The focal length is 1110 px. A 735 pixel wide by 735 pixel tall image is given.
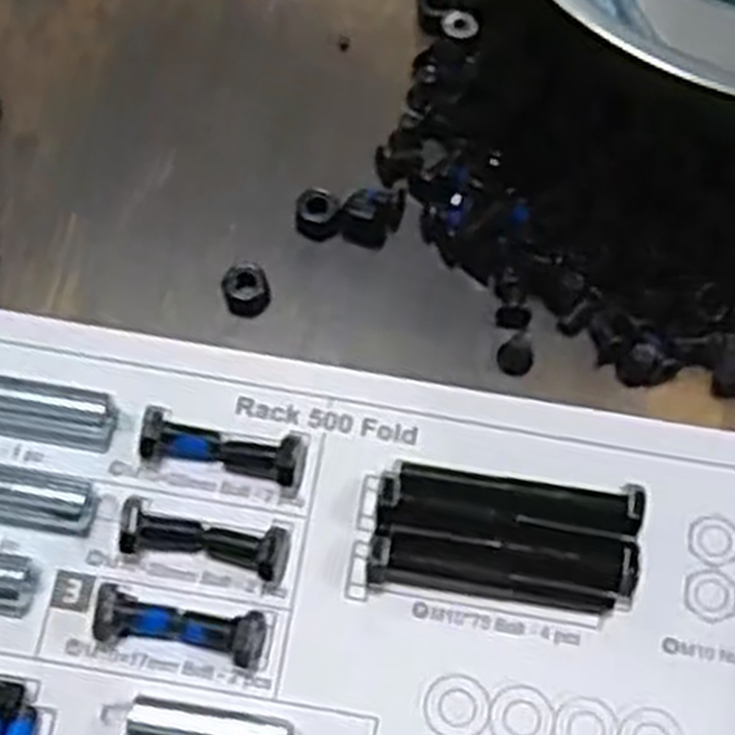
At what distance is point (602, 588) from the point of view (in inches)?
14.02

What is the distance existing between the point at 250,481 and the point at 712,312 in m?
0.170

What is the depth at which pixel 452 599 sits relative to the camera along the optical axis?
356 mm

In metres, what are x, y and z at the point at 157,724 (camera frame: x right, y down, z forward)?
(-0.064, 0.108, 0.330)

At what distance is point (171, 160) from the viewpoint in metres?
0.416

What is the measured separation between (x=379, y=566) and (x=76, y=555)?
0.098m

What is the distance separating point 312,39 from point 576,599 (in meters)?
0.238

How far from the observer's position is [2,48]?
0.431 m

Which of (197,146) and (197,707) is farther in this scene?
(197,146)

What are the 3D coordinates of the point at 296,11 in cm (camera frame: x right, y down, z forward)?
(-2.8, -14.1, 44.6)

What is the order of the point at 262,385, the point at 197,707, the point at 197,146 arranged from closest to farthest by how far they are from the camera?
the point at 197,707 < the point at 262,385 < the point at 197,146

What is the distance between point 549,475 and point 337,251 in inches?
4.42

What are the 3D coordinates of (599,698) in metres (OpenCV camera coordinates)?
(0.074, 0.105, 0.347)

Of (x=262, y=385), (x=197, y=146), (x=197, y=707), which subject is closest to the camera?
(x=197, y=707)

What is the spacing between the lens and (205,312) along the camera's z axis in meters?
0.392

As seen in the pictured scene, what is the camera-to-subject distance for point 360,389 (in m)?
0.384

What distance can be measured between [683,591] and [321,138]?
21.2cm

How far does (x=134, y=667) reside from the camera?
343 mm

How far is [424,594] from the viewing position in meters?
0.355

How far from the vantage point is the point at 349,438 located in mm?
375

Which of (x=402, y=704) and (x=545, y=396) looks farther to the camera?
(x=545, y=396)

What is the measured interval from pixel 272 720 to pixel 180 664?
3.4 centimetres

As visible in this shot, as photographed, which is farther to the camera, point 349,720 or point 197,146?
point 197,146
